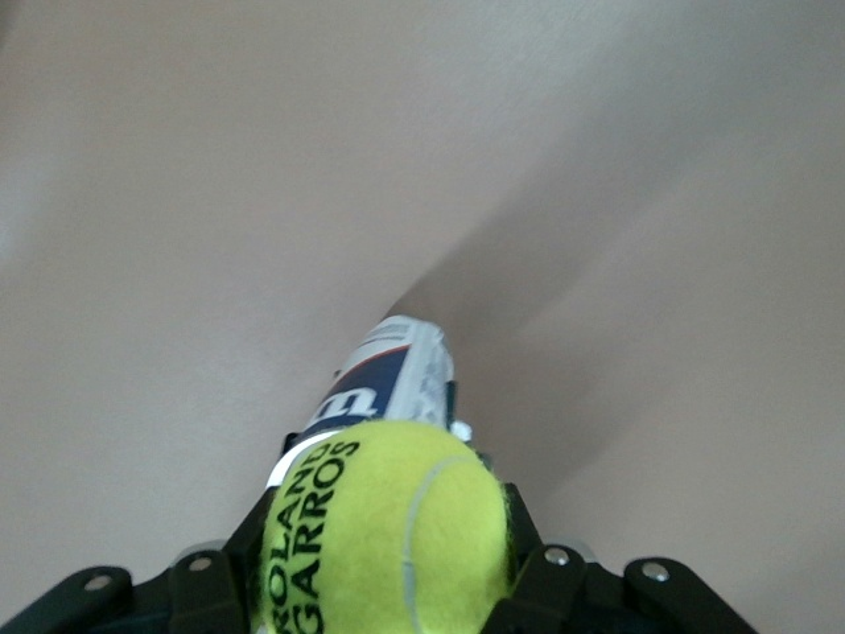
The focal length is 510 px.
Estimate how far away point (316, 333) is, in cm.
41.4
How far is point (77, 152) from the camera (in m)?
0.385
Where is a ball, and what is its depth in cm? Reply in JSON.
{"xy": [386, 528], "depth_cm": 10.9}
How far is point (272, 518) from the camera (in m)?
0.125
